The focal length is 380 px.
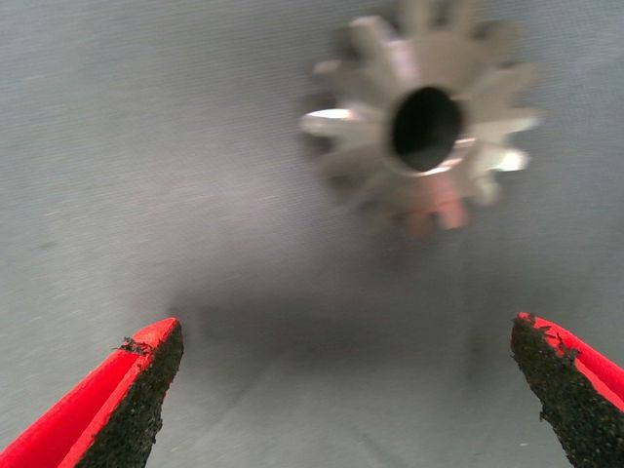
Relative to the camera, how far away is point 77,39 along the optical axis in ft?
0.261

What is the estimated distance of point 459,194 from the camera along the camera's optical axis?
0.098 m

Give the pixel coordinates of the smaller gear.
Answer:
(424, 136)

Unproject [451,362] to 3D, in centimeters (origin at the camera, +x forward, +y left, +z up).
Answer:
(13.2, -4.8, -4.7)

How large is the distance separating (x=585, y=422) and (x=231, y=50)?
0.353ft

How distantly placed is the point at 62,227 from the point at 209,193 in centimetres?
3.8

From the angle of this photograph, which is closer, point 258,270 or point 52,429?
point 52,429

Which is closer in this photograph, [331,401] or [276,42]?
[276,42]

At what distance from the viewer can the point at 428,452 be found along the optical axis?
5.95 inches

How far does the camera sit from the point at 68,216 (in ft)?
0.306

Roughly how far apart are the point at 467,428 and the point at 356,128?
13.1 cm

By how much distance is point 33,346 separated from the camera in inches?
4.17

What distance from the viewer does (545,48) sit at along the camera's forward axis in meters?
0.091

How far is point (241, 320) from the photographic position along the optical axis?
0.369 feet

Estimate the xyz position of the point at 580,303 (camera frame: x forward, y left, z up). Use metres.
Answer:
(0.128, -0.091, -0.026)

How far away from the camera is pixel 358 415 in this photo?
0.446ft

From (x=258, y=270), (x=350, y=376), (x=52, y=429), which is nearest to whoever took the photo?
(x=52, y=429)

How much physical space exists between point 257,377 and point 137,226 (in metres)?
0.061
